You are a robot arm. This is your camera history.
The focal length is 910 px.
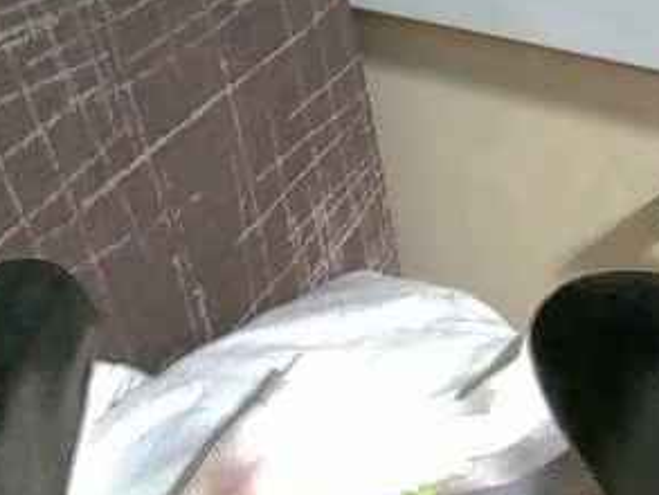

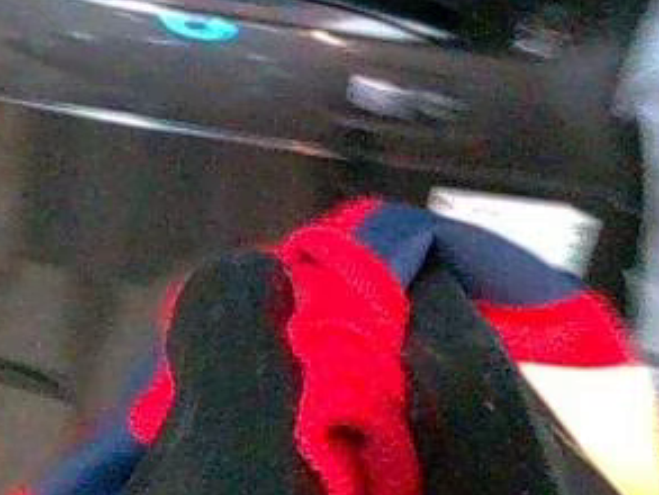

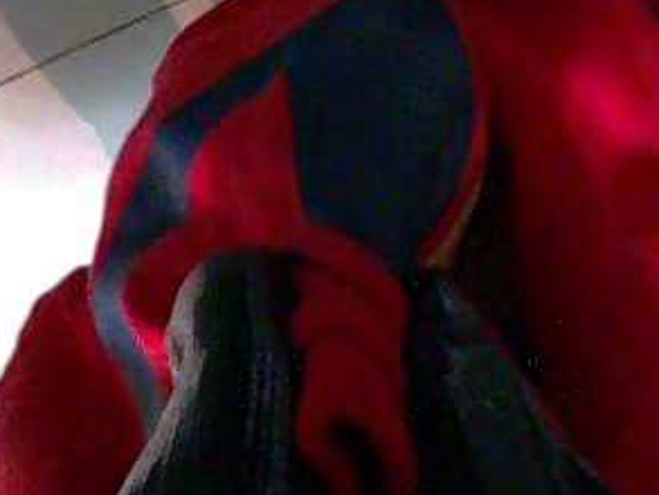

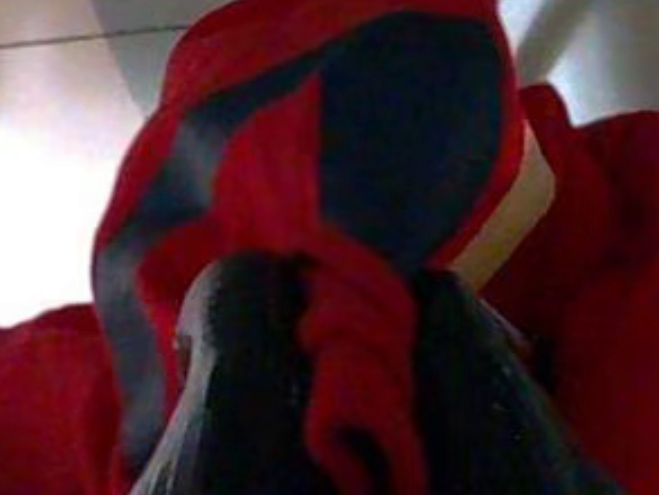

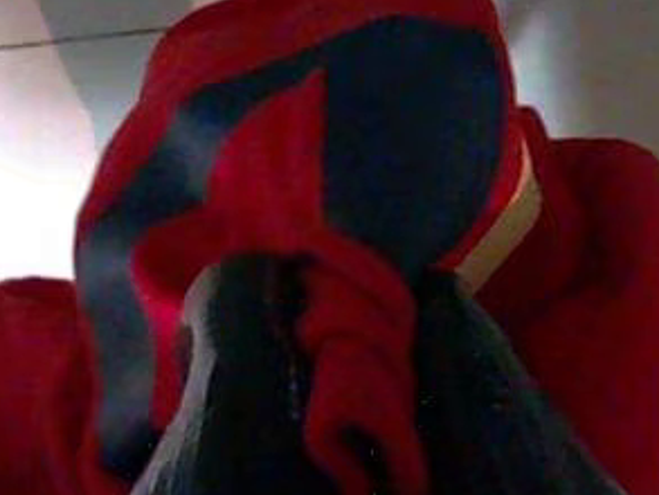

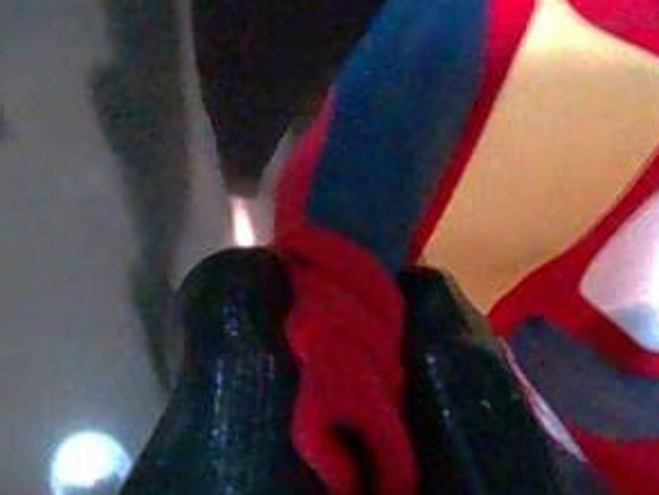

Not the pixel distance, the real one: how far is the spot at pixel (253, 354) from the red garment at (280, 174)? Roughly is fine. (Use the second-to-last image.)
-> 0.03 m
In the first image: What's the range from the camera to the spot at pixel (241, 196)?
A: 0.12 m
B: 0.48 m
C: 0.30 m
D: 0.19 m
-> C
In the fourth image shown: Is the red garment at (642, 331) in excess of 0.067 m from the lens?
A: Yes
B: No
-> A
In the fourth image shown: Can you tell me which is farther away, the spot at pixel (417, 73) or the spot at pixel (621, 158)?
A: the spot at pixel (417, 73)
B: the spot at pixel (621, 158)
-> B
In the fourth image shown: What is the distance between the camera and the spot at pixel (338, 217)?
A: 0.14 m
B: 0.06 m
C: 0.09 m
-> C
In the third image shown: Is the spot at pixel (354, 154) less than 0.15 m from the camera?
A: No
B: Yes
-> B
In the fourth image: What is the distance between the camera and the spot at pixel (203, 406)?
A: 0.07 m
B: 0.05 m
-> A
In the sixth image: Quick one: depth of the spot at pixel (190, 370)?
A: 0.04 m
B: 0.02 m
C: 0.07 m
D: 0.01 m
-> C
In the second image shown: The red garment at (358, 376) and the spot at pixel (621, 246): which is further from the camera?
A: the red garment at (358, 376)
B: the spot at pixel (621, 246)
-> B
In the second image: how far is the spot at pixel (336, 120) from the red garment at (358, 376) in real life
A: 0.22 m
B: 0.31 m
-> B
